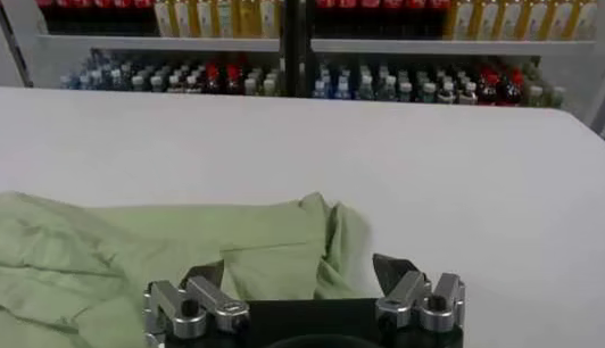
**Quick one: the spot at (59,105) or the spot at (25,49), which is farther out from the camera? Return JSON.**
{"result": "spot at (25,49)"}

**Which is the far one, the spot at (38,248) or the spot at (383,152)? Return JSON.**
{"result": "spot at (383,152)"}

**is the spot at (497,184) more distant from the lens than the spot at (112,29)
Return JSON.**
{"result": false}

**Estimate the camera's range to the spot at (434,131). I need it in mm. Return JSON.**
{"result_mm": 536}

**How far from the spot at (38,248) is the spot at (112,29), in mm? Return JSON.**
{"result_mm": 1216}

